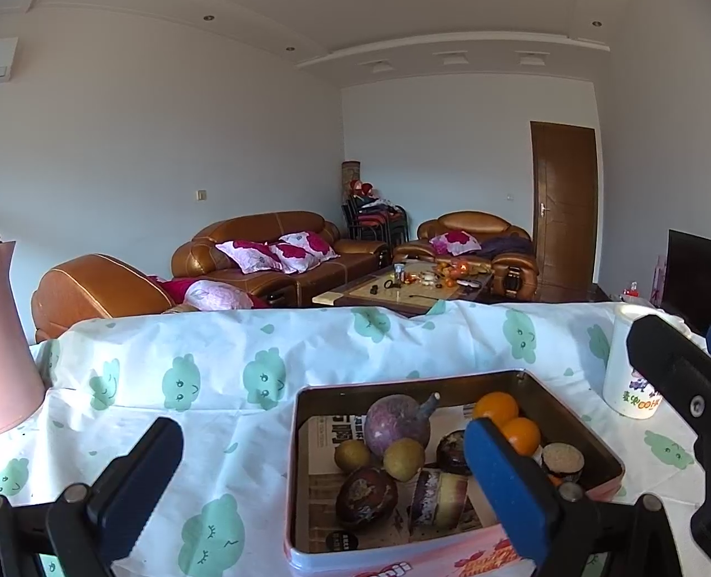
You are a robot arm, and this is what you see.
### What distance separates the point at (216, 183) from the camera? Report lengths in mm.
2829 mm

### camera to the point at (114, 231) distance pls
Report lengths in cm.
198.8 cm

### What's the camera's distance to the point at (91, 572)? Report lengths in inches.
1.1 in

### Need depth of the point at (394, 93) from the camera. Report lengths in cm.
425.1 cm

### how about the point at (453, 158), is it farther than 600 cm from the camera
nope

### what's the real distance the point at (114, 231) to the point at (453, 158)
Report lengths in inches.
155.0 in

